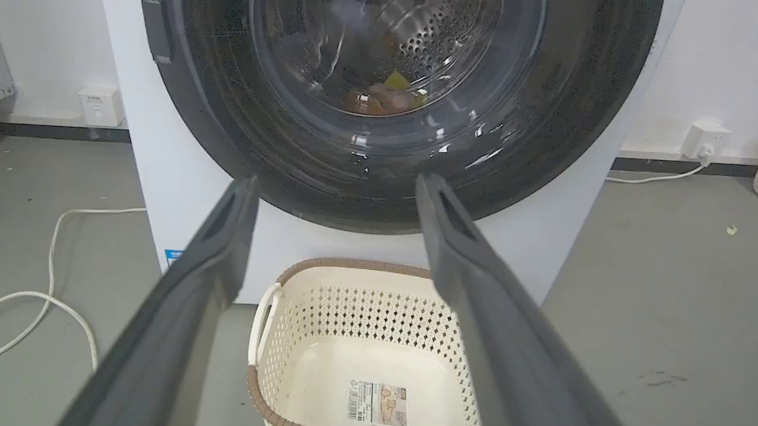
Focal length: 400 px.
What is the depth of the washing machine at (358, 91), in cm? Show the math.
Real size ~ 60.4 cm
Edge pixels: (121, 91), (644, 91)
Size in the image = 644 - 121 = 523 px
Distance from the camera = focal length * real size / size in the image = 400 * 60.4 / 523 = 46.2 cm
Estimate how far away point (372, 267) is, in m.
0.579
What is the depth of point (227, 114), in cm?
44.2
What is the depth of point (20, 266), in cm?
73.0
